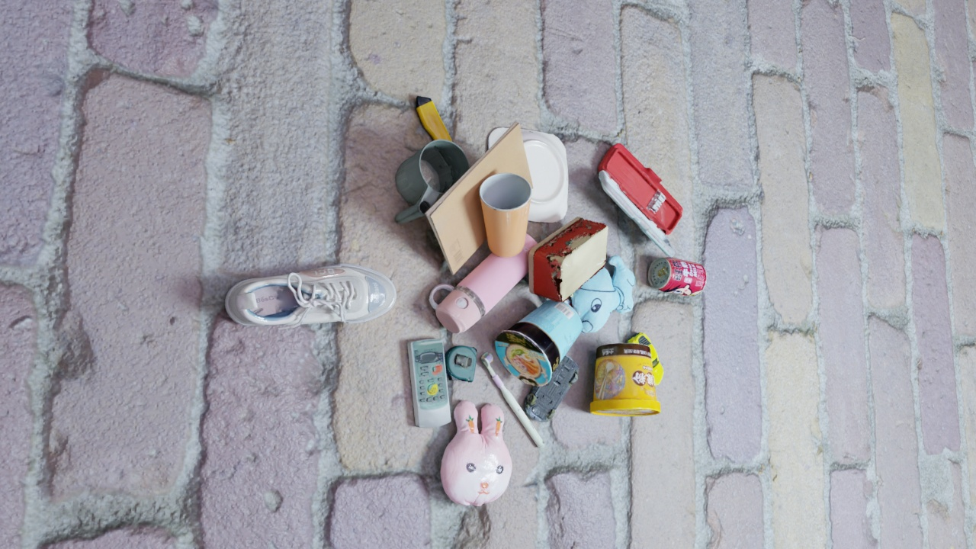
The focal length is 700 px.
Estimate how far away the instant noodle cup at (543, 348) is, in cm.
114.6
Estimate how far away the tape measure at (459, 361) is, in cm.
110.5
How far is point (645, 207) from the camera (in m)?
1.268
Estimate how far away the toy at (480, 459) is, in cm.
108.9
